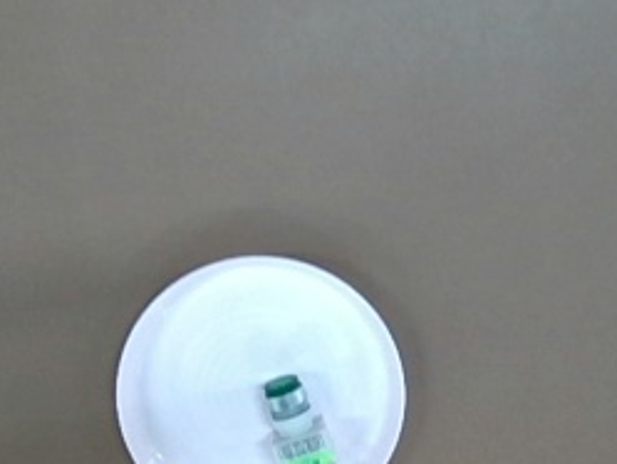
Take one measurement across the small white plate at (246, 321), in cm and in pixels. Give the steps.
Physical size ≈ 18.5 cm
Opposite edges: (117, 394), (405, 394)
Size in the image = 405 - 117 = 288 px
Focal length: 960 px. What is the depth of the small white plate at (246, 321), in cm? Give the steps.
Distance from the camera = focal length × physical size / size in the image = 960 × 18.5 / 288 = 61.7 cm
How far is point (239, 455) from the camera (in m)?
0.63
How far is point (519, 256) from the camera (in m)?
0.61
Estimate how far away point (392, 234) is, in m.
0.61
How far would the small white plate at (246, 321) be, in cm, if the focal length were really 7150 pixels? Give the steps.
Distance from the camera = focal length × physical size / size in the image = 7150 × 18.5 / 288 = 459.3 cm
